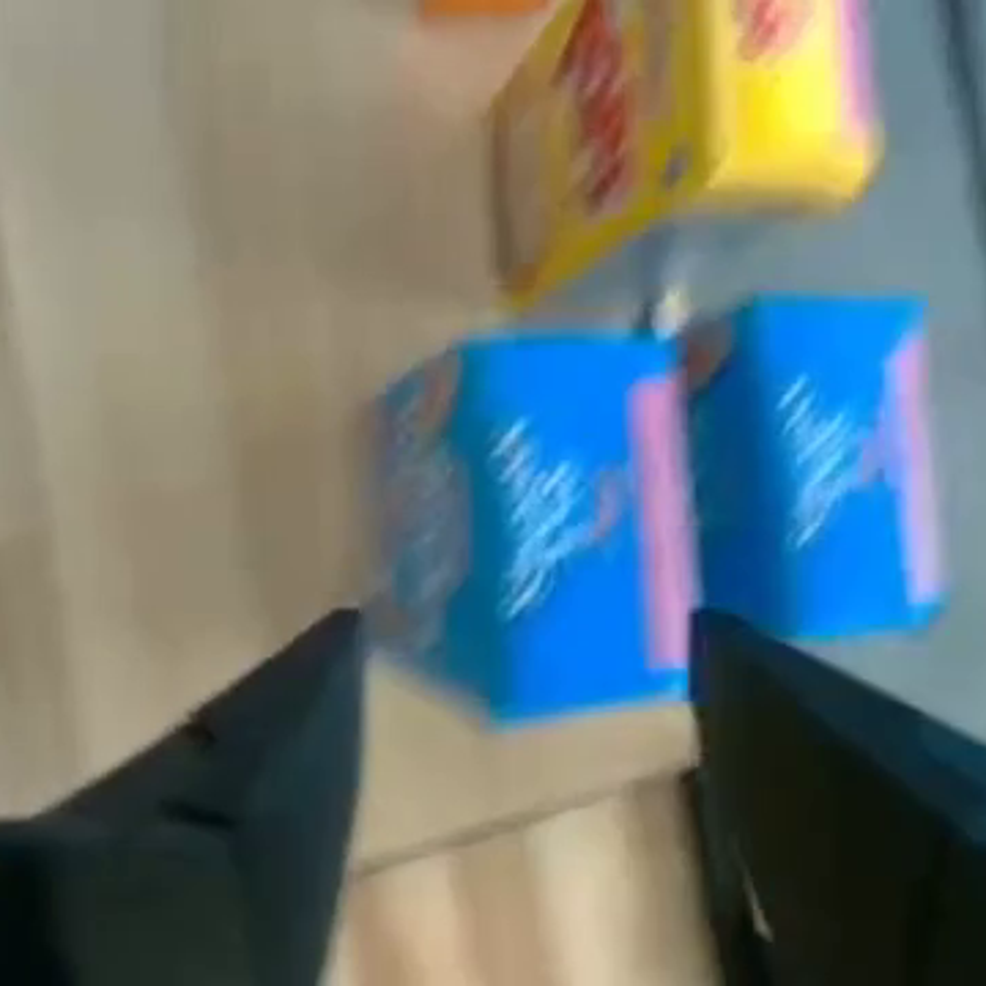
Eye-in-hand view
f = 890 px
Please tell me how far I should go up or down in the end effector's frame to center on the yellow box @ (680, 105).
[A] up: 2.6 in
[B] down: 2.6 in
[A] up: 2.6 in
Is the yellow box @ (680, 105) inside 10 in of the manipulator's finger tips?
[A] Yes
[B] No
[A] Yes
